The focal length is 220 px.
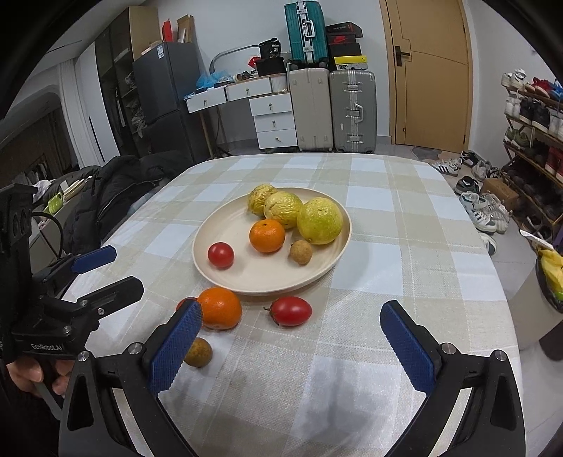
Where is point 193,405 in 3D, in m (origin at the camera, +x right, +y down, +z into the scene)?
(-0.097, 0.161, 0.153)

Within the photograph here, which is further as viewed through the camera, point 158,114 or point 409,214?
point 158,114

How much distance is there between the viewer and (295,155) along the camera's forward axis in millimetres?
602

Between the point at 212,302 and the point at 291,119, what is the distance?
7.066 feet

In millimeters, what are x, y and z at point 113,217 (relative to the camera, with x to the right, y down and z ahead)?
(-730, -108, 659)

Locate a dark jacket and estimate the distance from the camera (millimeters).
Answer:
(116,197), 669 millimeters

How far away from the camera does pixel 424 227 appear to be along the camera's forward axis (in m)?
0.303

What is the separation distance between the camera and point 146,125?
229.9cm

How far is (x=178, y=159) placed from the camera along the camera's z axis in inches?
41.44

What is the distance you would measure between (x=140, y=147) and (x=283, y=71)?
8.246 ft

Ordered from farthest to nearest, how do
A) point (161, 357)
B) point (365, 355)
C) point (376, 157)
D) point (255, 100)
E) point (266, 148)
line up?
1. point (266, 148)
2. point (255, 100)
3. point (376, 157)
4. point (365, 355)
5. point (161, 357)

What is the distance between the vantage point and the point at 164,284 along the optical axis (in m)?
0.283

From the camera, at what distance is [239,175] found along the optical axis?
544 mm

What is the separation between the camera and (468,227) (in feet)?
0.956

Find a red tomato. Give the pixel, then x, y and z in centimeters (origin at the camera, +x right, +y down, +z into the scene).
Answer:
(221, 255), at (-9.1, 1.5, 26.9)

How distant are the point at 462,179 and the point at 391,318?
6.077 feet

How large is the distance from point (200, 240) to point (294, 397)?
251 millimetres

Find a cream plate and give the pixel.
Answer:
(211,239)

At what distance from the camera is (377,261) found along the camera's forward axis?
26.8 centimetres

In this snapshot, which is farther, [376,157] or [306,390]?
[376,157]

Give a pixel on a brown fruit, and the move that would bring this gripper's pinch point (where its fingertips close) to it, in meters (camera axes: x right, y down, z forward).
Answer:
(198, 352), offset (-0.092, 0.069, 0.049)
